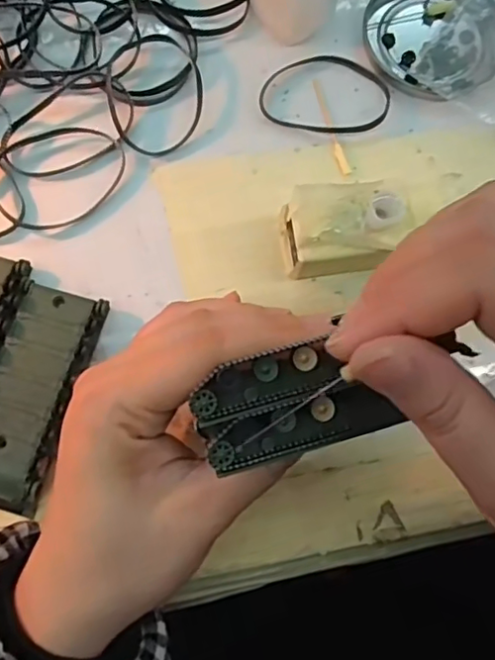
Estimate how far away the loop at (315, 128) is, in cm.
31.9
